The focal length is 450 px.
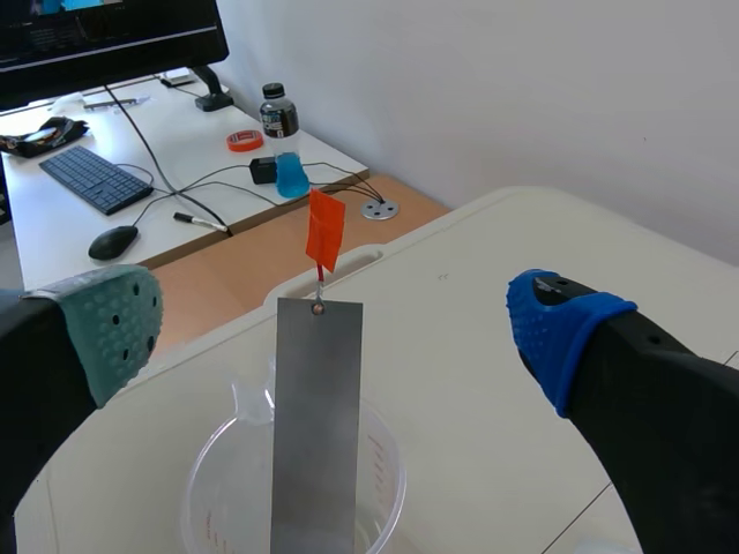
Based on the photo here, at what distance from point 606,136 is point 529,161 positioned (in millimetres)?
129

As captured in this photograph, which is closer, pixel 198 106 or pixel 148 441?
pixel 148 441

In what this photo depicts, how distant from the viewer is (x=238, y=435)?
0.233m

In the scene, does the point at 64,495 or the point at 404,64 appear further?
the point at 404,64

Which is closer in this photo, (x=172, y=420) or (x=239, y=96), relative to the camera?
(x=172, y=420)

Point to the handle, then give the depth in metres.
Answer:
(323, 229), 0.196 metres

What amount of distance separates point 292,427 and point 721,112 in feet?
1.700

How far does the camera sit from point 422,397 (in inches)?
12.37

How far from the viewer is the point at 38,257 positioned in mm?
857

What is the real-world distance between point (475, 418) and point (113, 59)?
3.938ft

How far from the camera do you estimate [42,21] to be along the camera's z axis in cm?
96.9

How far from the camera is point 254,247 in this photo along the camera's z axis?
2.765 ft

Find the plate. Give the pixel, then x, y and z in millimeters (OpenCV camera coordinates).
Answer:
[318, 427], at (-28, 73, 214)

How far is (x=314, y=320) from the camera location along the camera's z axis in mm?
211

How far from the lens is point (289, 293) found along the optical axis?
1.352 feet

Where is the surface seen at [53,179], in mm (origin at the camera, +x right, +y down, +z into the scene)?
(-803, -237, 1110)

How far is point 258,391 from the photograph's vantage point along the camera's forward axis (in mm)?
323

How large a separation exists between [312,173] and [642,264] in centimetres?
76.5

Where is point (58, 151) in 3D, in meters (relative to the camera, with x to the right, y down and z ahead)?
(-0.881, -0.340, 1.235)
